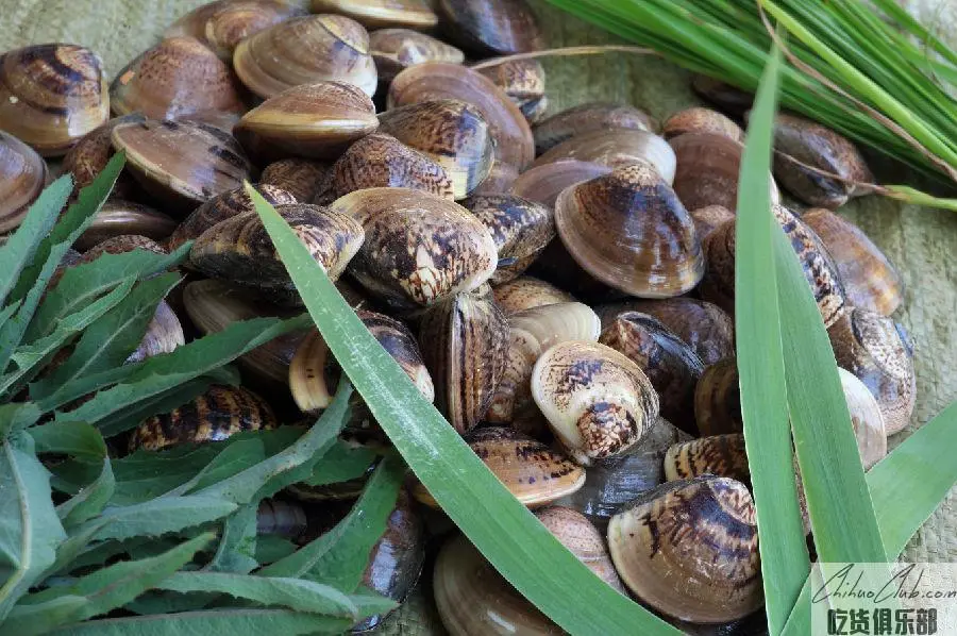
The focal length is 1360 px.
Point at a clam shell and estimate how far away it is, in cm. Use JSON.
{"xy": [418, 246], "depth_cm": 36.5}
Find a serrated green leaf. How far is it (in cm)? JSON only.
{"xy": [266, 591], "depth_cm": 29.6}
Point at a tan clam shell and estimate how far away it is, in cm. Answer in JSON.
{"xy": [521, 467], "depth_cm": 35.1}
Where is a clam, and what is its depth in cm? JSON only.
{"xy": [259, 254], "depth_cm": 34.6}
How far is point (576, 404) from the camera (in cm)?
36.0
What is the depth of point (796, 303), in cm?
32.6
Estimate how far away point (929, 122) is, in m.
0.491
